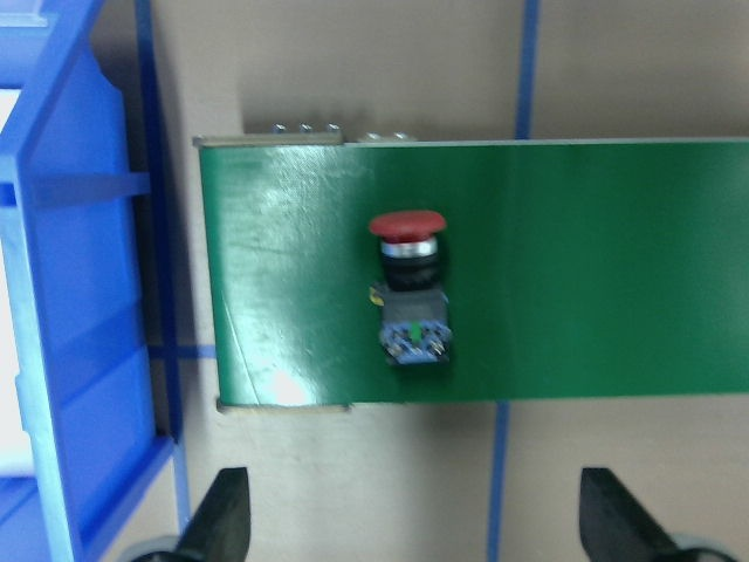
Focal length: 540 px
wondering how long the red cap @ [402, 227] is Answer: Approx. 4.0 centimeters.
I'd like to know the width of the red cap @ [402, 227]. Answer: Approx. 1.7 centimeters.
